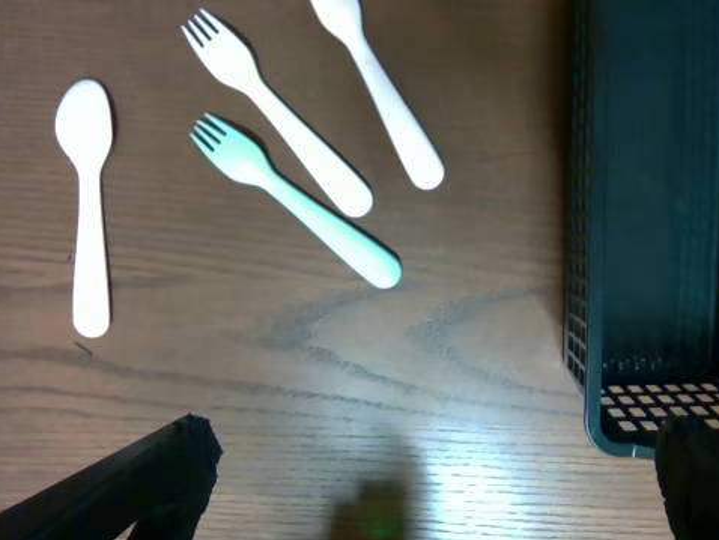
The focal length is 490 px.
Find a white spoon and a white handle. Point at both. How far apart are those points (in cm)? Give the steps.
White spoon: pixel (84, 119), depth ≈ 29.9 cm
White handle: pixel (334, 175), depth ≈ 30.6 cm
Gap across the image ≈ 15.7 cm
Depth gap = 30.6 - 29.9 = 0.7 cm
Distance = √(gap across the image² + depth gap²) = √(15.7² + 0.7²) = 15.7 cm
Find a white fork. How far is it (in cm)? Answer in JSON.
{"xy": [224, 54], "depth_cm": 29.6}
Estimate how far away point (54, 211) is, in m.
0.306
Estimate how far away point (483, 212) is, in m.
0.315
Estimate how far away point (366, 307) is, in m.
0.318
